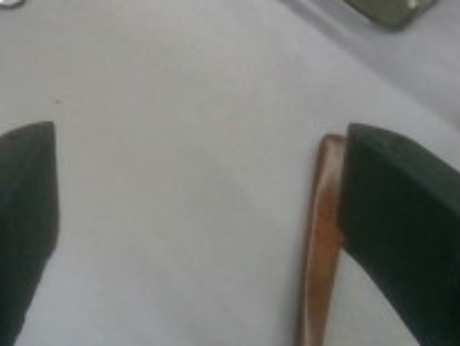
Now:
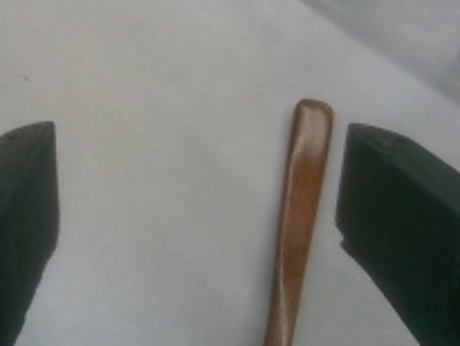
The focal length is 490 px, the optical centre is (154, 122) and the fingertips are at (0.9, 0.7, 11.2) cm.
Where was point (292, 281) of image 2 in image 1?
[317, 315]
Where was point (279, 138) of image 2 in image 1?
[304, 171]
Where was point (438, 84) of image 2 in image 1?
out of view
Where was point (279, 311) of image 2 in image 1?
[304, 343]
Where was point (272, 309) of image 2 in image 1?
[297, 342]
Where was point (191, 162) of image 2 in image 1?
[216, 191]
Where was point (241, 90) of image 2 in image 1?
[266, 122]
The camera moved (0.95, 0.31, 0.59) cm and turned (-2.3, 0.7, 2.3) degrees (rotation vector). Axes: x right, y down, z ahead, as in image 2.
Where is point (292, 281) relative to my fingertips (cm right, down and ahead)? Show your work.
Match in image 1: (317, 315)
Lens distortion: small
Without the rotation = (317, 315) rotated by (2.3, -0.7, -2.3) degrees = (315, 285)
Shift in x = 315 - 292 = 23 px
Pixels from centre = 315 - 154 = 161 px
Depth = (focal length * move right - pixels from centre * move ahead) / shift = (490 * 0.95 - 161 * 0.59) / 23 = (465.5 - 94.99) / 23 = 370.51 / 23 = 16.1 cm
Right of the camera = (x - centre x) * depth / focal length = (292 - 154) * 16.1 / 490 = 4.5 cm
Down from the camera = (y - centre y) * depth / focal length = (281 - 122) * 16.1 / 490 = 5.2 cm
Offset = (right, down, depth) - fingertips = (4.5, 5.2, 16.1) - (0.9, 0.7, 11.2) = (3.6, 4.5, 4.9) cm
Between the fingers? no
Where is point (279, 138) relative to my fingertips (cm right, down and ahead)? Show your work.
Match in image 1: (304, 171)
Lens distortion: small
Without the rotation = (304, 171) rotated by (2.3, -0.7, -2.3) degrees = (298, 145)
Shift in x = 298 - 279 = 19 px
Pixels from centre = 298 - 154 = 144 px
Depth = (focal length * move right - pixels from centre * move ahead) / shift = (490 * 0.95 - 144 * 0.59) / 19 = (465.5 - 84.96) / 19 = 380.54 / 19 = 20.0 cm
Right of the camera = (x - centre x) * depth / focal length = (279 - 154) * 20.0 / 490 = 5.1 cm
Down from the camera = (y - centre y) * depth / focal length = (138 - 122) * 20.0 / 490 = 0.7 cm
Offset = (right, down, depth) - fingertips = (5.1, 0.7, 20.0) - (0.9, 0.7, 11.2) = (4.2, 0.0, 8.8) cm
Between the fingers? no
